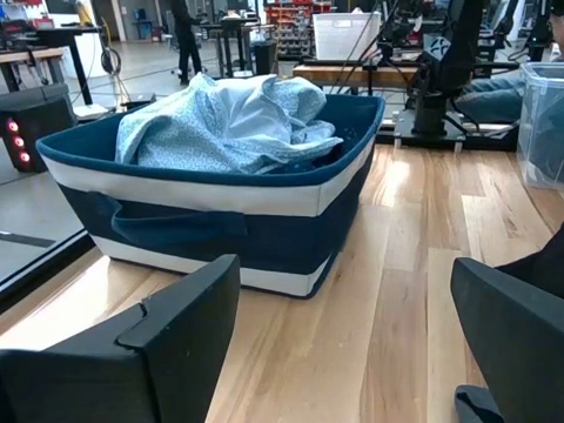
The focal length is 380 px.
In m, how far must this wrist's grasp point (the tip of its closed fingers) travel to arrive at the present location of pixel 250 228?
0.195

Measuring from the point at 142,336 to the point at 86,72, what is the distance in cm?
425.0

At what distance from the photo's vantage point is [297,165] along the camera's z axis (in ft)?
1.203

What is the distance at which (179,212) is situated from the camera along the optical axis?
0.309 metres

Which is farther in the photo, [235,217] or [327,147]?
[327,147]

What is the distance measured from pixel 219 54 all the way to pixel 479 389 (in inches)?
159.21

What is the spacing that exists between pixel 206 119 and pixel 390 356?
10.38 inches

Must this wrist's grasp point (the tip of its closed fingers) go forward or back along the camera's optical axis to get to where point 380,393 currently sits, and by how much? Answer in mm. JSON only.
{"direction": "forward", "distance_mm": 146}

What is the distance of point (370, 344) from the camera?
0.962 ft

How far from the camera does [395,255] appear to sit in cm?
39.8

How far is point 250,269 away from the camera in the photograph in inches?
13.19

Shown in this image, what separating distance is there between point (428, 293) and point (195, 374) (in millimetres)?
306

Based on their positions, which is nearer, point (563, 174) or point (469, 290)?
point (469, 290)

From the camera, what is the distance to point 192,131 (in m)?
0.355

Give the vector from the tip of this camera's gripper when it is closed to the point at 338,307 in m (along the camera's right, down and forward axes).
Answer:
(0.032, 0.065, 0.225)

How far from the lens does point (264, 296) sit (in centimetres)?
35.4

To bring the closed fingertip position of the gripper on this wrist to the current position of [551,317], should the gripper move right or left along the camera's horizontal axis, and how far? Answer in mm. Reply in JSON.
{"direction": "right", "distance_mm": 31}

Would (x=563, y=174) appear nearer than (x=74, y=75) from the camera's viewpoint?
Yes

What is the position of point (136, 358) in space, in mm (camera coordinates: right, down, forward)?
(-21, 22, 58)

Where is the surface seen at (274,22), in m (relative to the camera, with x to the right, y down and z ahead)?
(-0.068, -1.813, 3.680)

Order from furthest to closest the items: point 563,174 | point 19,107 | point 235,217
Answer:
point 19,107, point 563,174, point 235,217

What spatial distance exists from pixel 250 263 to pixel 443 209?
0.288 m

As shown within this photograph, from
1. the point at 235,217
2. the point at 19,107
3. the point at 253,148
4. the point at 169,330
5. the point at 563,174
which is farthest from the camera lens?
the point at 19,107

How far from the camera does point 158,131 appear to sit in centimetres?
37.1

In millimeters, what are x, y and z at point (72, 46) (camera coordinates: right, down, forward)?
(-1841, -1455, 3501)

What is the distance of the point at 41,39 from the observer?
3.288 metres

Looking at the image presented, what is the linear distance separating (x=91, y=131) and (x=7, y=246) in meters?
2.210
